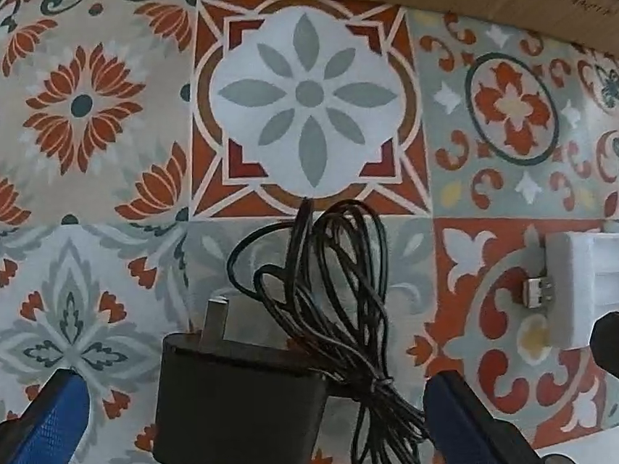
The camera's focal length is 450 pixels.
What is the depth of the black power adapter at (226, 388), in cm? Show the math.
True size ≈ 5.1 cm
Edges: (159, 375), (323, 408)
Size in the image = sqrt((323 - 159)^2 + (408 - 375)^2) = 167 px
Depth = focal length * true size / size in the image = 450 * 5.1 / 167 = 13.7 cm
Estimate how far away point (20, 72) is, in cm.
16.9
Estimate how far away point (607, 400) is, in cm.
15.3
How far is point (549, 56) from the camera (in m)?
0.167
